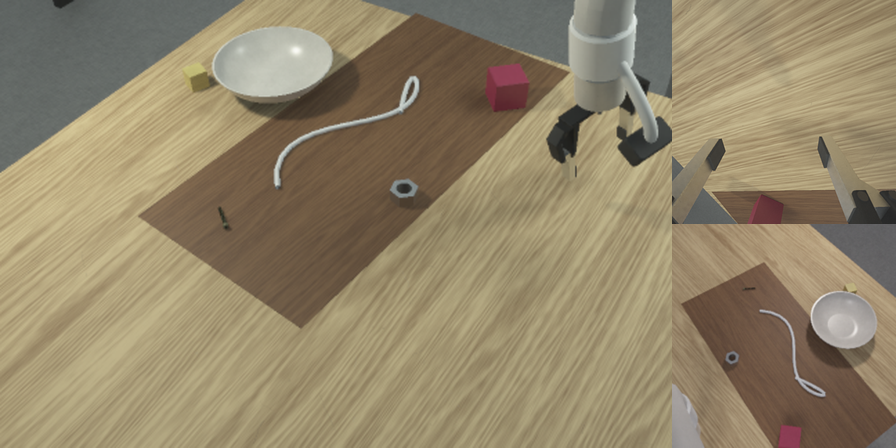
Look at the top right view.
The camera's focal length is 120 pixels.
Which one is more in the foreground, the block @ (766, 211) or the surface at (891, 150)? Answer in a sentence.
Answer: Of the block @ (766, 211) and the surface at (891, 150), the camera is closer to the surface at (891, 150).
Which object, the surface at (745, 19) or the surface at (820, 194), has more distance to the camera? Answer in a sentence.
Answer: Of the surface at (745, 19) and the surface at (820, 194), the one sitting further away is the surface at (820, 194).
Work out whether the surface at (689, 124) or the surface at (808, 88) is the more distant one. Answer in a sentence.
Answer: Measured from the camera, the farther of the surface at (689, 124) and the surface at (808, 88) is the surface at (689, 124).
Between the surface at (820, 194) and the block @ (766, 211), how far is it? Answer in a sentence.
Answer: A straight line from the block @ (766, 211) to the surface at (820, 194) would be 9.6 centimetres long.
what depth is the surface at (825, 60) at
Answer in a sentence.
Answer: The range from the camera to the surface at (825, 60) is 11.5 centimetres.
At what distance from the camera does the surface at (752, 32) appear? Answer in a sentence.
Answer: The z-distance from the camera to the surface at (752, 32) is 11.5 centimetres.
